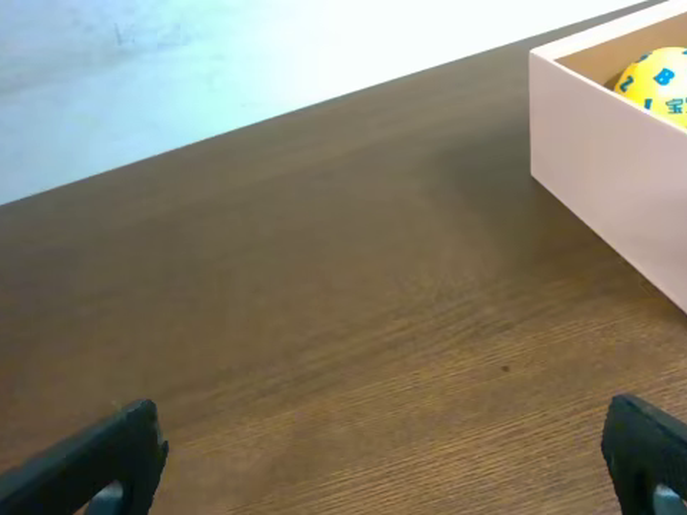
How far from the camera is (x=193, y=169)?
0.56m

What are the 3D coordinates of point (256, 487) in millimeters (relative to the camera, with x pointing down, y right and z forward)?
(122, -45, 250)

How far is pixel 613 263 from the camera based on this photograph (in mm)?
285

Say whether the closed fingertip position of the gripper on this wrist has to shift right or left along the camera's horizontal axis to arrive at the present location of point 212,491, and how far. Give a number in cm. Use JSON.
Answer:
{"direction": "left", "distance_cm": 7.8}

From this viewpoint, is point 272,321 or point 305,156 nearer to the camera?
point 272,321

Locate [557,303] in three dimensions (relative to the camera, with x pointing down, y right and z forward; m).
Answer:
(0.029, 0.132, 0.276)

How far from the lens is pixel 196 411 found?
0.30 metres

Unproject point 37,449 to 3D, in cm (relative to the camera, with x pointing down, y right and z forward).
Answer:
(12.3, -19.4, 31.4)

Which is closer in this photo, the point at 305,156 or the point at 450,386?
the point at 450,386

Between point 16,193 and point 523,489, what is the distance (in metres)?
0.68

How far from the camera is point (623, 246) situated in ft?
0.93

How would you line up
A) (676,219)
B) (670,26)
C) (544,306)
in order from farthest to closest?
1. (670,26)
2. (544,306)
3. (676,219)

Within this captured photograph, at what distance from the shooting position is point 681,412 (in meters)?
0.21

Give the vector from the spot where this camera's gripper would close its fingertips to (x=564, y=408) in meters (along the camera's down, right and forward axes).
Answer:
(0.044, 0.106, 0.134)

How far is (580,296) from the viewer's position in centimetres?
27.5

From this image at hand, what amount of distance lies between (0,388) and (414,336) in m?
0.31

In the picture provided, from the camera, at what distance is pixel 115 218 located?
1.703 ft

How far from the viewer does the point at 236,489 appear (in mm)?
252

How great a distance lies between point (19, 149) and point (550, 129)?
60.3 centimetres

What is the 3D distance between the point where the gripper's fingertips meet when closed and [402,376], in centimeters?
18.3

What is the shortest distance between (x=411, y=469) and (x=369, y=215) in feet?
0.72

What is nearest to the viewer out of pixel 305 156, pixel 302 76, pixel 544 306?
pixel 544 306

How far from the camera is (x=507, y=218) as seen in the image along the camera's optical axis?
13.56 inches

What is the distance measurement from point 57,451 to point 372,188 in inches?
14.51

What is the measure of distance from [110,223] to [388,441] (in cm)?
40.1

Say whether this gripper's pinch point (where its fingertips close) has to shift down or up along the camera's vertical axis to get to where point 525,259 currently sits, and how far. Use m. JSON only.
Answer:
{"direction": "up", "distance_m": 0.033}

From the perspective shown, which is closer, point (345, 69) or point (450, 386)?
point (450, 386)
